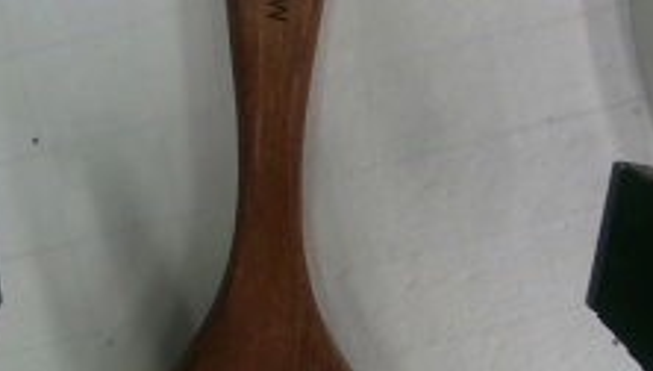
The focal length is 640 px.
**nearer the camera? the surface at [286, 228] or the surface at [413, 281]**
the surface at [286, 228]

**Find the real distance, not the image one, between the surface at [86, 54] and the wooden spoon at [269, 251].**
about 2.1 inches

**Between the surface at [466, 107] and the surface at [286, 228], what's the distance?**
about 1.8 inches

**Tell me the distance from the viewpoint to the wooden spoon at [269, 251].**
about 4.6 inches

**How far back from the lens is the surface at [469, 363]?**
about 5.6 inches

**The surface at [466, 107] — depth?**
about 5.3 inches

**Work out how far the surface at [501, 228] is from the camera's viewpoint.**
about 5.5 inches

